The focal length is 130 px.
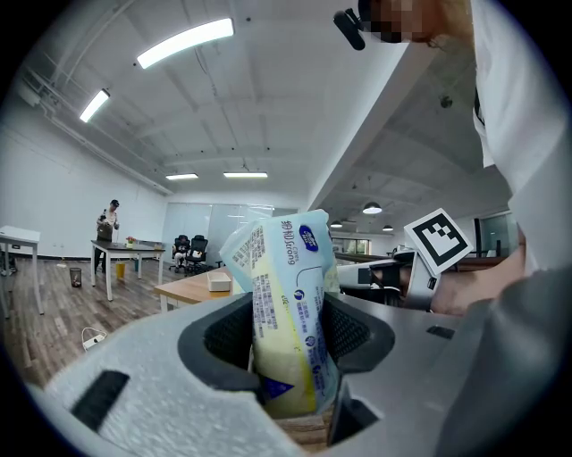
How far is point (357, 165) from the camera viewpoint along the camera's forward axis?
3559 mm

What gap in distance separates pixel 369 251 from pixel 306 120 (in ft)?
20.979

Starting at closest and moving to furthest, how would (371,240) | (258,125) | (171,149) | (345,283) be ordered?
(345,283), (258,125), (171,149), (371,240)

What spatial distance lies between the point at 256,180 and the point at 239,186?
69.2cm

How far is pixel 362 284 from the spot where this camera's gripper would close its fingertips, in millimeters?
90

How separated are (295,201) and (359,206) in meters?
3.369

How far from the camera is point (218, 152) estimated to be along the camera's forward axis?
3.674 meters

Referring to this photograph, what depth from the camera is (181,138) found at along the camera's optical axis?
289.2 centimetres

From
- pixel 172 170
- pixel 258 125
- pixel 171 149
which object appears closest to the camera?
pixel 258 125

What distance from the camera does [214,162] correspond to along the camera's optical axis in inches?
152.14

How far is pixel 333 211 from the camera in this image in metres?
6.446

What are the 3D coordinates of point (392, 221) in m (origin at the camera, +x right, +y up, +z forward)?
(5.785, 0.331, 6.198)

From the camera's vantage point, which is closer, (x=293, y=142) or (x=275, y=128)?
(x=275, y=128)

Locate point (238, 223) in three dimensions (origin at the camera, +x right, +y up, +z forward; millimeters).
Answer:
(-1636, 148, 4487)

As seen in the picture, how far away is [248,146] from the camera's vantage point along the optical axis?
11.535 feet

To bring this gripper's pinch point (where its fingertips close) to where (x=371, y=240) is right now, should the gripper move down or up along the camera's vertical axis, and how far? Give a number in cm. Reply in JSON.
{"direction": "down", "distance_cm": 59.4}

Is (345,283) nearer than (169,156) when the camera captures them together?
Yes

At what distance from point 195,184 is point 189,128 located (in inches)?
98.71

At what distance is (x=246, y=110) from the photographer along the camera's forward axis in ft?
7.607

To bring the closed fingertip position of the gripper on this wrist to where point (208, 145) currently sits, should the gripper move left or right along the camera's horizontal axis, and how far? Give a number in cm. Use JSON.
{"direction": "left", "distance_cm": 232.1}

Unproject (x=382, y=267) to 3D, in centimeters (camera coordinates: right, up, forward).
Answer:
(11.4, -4.7, 13.7)

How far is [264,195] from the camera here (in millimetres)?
4711

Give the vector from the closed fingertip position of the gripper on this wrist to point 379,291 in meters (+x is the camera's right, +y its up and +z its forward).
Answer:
(0.105, -0.024, 0.025)

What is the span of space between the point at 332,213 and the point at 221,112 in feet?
19.421

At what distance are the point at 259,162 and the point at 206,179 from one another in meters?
2.384

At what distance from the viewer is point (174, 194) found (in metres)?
4.565
